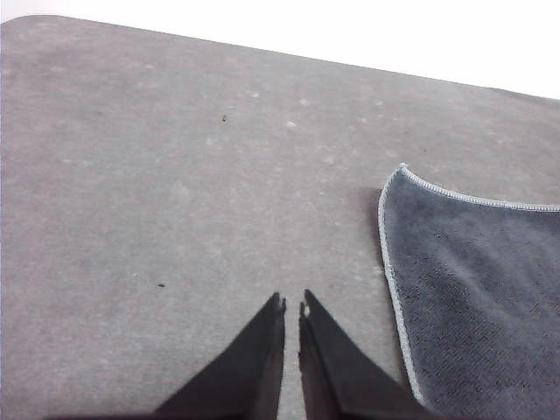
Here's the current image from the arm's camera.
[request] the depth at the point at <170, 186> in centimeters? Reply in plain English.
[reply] From the lens, the point at <170, 186> is about 33.8 centimetres away.
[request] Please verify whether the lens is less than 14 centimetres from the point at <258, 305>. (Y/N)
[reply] N
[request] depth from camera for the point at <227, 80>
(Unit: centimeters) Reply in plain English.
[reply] In this image, the depth of the point at <227, 80> is roughly 55.4 centimetres.
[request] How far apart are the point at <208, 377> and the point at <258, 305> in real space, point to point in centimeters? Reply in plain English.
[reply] In the real scene, the point at <208, 377> and the point at <258, 305> are separated by 17.7 centimetres, point to point.
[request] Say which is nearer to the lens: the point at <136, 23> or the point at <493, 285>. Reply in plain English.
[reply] Weighing the point at <136, 23> against the point at <493, 285> for camera distance, the nearer is the point at <493, 285>.
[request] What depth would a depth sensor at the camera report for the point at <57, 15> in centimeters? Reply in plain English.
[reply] The depth of the point at <57, 15> is 65.5 centimetres.
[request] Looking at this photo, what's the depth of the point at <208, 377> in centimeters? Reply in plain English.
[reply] The z-distance from the camera to the point at <208, 377> is 7.8 centimetres.
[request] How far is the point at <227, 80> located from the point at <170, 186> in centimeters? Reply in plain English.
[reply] In the real scene, the point at <227, 80> and the point at <170, 186> are separated by 27.0 centimetres, point to point.
